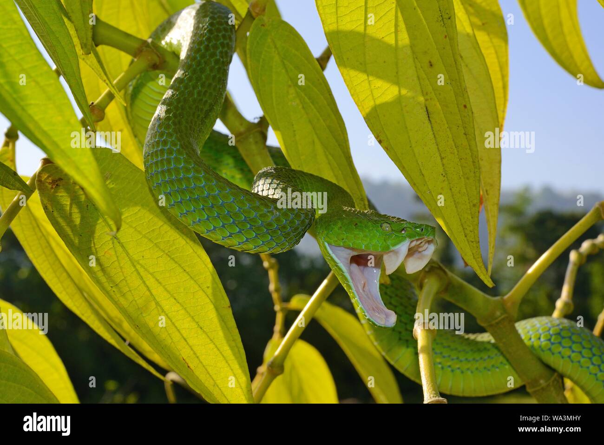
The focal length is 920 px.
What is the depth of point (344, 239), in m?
0.366
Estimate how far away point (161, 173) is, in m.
0.316
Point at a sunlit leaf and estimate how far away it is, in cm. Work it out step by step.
Pixel: (152, 277)
Edge pixels: (54, 165), (250, 401)
Size in pixels = sqrt((250 - 54)^2 + (401 - 165)^2) = 307 px
Actual size: about 9.5 cm
Distance = focal length * actual size / size in pixels = 920 * 9.5 / 307 = 28.5 cm
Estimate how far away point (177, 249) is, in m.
0.291
